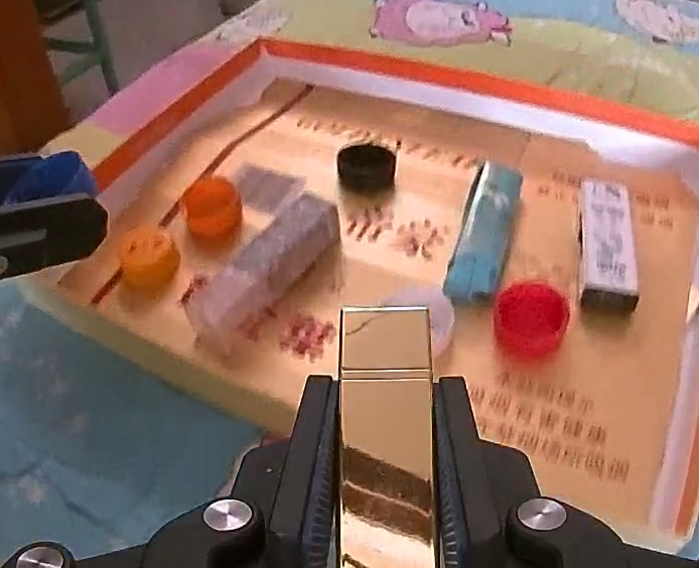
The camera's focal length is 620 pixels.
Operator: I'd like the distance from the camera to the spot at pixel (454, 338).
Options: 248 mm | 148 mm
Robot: 248 mm
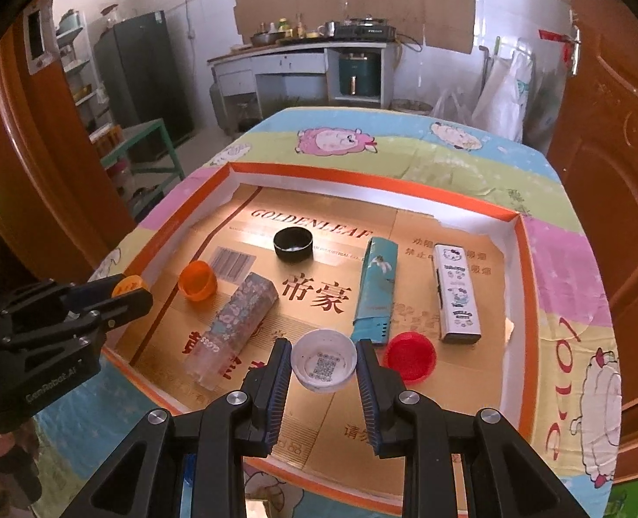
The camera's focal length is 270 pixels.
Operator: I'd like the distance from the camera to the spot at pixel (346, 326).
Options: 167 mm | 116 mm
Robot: 167 mm
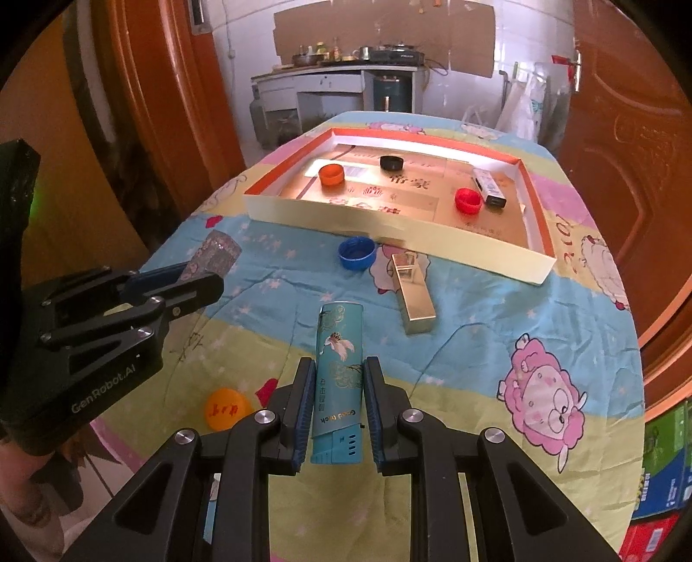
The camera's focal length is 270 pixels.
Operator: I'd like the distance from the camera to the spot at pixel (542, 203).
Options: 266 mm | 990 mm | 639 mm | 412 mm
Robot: 266 mm
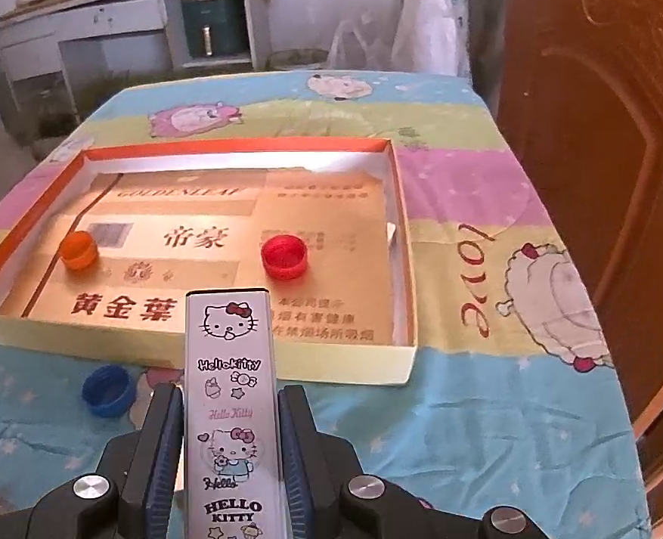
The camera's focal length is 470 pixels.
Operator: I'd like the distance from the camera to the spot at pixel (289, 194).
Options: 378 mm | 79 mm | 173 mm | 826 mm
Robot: 378 mm
